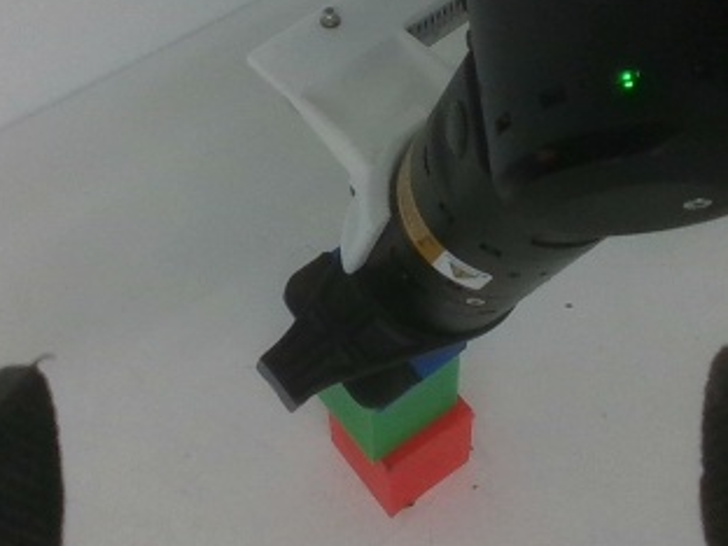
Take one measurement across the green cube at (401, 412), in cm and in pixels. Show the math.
True size ~ 5.2 cm
Edge pixels: (343, 426), (455, 400)
Size in pixels = sqrt((455 - 343)**2 + (426 - 400)**2) = 115 px
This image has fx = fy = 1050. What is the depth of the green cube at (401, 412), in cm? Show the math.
Distance = focal length * true size / size in pixels = 1050 * 5.2 / 115 = 47.5 cm
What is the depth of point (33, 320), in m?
0.602
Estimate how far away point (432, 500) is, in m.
0.516
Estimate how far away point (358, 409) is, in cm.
45.2
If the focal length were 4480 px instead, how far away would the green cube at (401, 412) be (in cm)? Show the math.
Distance = focal length * true size / size in pixels = 4480 * 5.2 / 115 = 202.6 cm
